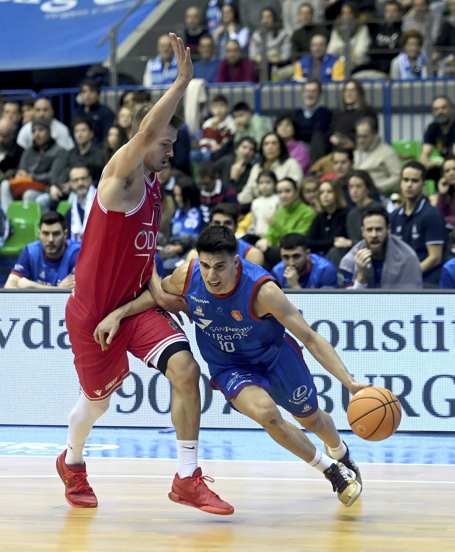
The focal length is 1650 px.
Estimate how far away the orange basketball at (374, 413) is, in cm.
832.7
